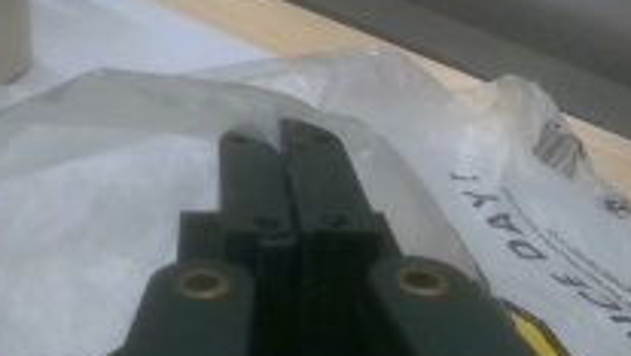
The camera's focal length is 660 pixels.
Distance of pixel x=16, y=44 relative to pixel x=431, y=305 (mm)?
Roughly 357 mm.

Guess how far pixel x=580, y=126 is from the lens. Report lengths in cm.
That's 45.3 cm.

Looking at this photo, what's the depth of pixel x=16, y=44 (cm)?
About 36.1 cm.

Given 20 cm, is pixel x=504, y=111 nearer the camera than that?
no

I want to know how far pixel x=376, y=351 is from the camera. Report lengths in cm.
Roughly 7.2 cm from the viewpoint.

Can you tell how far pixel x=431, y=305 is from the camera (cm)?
I'd say 7.0 cm.

